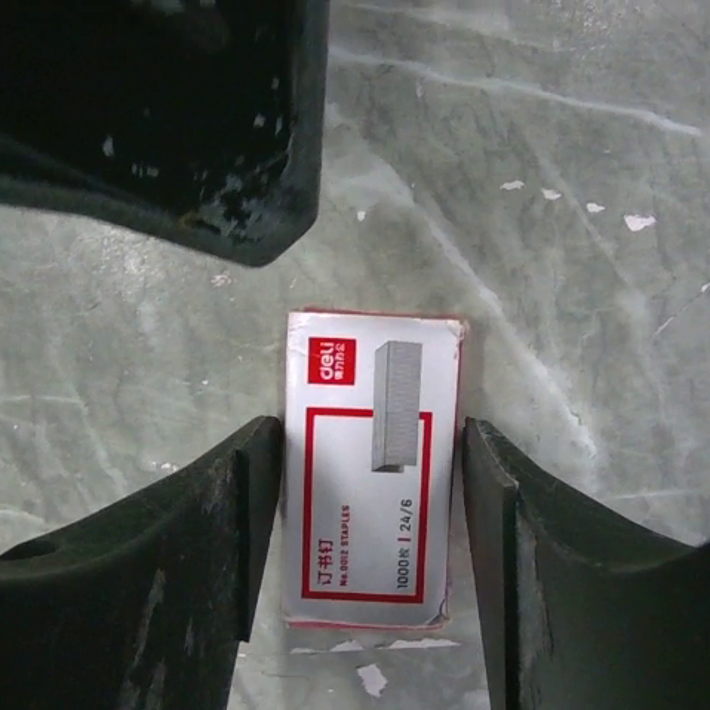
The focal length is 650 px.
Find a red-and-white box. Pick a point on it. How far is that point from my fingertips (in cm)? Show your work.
Where the fingertips would meet: pixel (370, 433), depth ≈ 14.9 cm
Red-and-white box: pixel (368, 510), depth ≈ 14.0 cm
Forward = object depth − fingertip depth = 14.0 − 14.9 = -0.9 cm
Right of the fingertips ≈ 0.0 cm
Down from the fingertips ≈ 1.6 cm
Distance = √(forward² + right² + down²) = √((-0.9)² + 0.0² + 1.6²) = 1.8 cm
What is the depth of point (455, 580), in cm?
15.8
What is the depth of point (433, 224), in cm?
14.9
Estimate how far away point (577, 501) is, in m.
0.092
